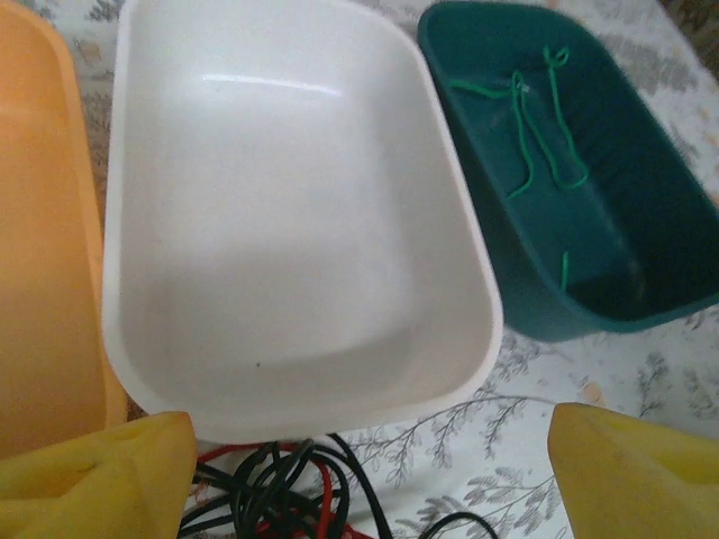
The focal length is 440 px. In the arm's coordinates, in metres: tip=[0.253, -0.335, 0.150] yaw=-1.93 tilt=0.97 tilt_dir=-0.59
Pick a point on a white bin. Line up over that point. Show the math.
White bin: at (483, 337)
Where the gripper would land: (293, 462)
Error right in the image ≈ 0.077 m
Error up in the image ≈ 0.050 m
Image right, in the arm's axes = (cos(yaw), sin(yaw)) = (cos(-1.93), sin(-1.93)) = (-0.352, -0.936)
Image up, in the arm's axes = (-sin(yaw), cos(yaw)) = (0.936, -0.352)
Move = error right × image right + error up × image up = 0.077 × (-0.352, -0.936) + 0.050 × (0.936, -0.352) = (0.020, -0.090) m
Target = tip + move = (0.253, -0.335) + (0.020, -0.090) = (0.273, -0.425) m
Length of the move = √(0.020² + (-0.090)²) = 0.092 m
Already lined up (within 0.02 m)? 0.092 ≥ 0.02, so no
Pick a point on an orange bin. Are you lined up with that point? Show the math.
Orange bin: at (45, 225)
Where the gripper would land: (293, 462)
Error right in the image ≈ -0.128 m
Error up in the image ≈ 0.109 m
Image right, in the arm's axes = (cos(yaw), sin(yaw)) = (cos(-1.93), sin(-1.93)) = (-0.352, -0.936)
Image up, in the arm's axes = (-sin(yaw), cos(yaw)) = (0.936, -0.352)
Move = error right × image right + error up × image up = -0.128 × (-0.352, -0.936) + 0.109 × (0.936, -0.352) = (0.147, 0.081) m
Target = tip + move = (0.253, -0.335) + (0.147, 0.081) = (0.400, -0.254) m
Length of the move = √(0.147² + 0.081²) = 0.168 m
Lined up (within 0.02 m)? 0.168 ≥ 0.02, so no
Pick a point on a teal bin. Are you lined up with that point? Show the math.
Teal bin: at (663, 258)
Where the gripper would land: (293, 462)
Error right in the image ≈ 0.252 m
Error up in the image ≈ 0.133 m
Image right, in the arm's axes = (cos(yaw), sin(yaw)) = (cos(-1.93), sin(-1.93)) = (-0.352, -0.936)
Image up, in the arm's axes = (-sin(yaw), cos(yaw)) = (0.936, -0.352)
Move = error right × image right + error up × image up = 0.252 × (-0.352, -0.936) + 0.133 × (0.936, -0.352) = (0.036, -0.283) m
Target = tip + move = (0.253, -0.335) + (0.036, -0.283) = (0.289, -0.618) m
Length of the move = √(0.036² + (-0.283)²) = 0.285 m
Lined up (within 0.02 m)? 0.285 ≥ 0.02, so no
